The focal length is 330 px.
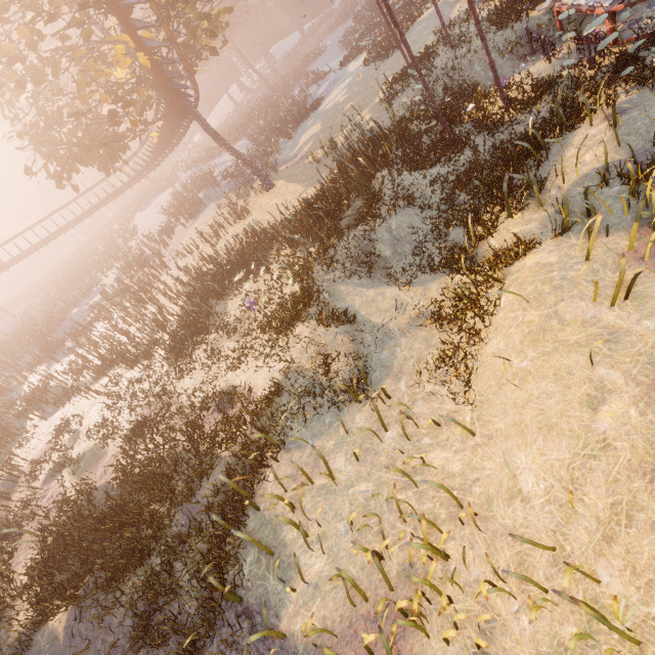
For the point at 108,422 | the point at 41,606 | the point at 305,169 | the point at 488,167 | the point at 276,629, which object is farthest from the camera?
the point at 305,169

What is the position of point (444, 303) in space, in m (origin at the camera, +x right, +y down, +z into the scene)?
(3.38, -0.69, 9.45)

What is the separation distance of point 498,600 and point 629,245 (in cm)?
694

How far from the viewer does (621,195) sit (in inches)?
258

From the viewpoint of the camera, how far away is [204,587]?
6770 millimetres

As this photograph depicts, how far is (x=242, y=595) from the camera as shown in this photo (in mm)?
6293

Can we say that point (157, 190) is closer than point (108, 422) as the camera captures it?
No

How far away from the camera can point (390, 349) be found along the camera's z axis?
9195 millimetres

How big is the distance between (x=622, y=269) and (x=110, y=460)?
15.4 m

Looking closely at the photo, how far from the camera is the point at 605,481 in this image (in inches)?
184

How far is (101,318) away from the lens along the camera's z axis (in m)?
21.7

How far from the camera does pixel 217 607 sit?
20.9ft

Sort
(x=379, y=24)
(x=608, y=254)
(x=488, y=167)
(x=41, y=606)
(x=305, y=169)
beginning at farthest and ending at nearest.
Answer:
(x=379, y=24)
(x=305, y=169)
(x=488, y=167)
(x=41, y=606)
(x=608, y=254)

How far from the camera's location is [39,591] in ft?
30.5

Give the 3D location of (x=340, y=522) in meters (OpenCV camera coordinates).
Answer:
(0.26, 4.00, 6.71)

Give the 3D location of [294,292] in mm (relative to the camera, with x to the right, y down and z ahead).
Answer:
(-1253, -1330, 12336)

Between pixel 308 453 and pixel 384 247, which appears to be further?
pixel 384 247

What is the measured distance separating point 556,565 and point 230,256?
16.6 meters

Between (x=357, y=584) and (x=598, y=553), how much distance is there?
12.3 feet

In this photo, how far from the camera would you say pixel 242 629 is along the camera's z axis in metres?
5.88

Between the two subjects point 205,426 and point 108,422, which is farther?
point 108,422

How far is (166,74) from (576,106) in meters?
17.5

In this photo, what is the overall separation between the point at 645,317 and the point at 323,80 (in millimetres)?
41288
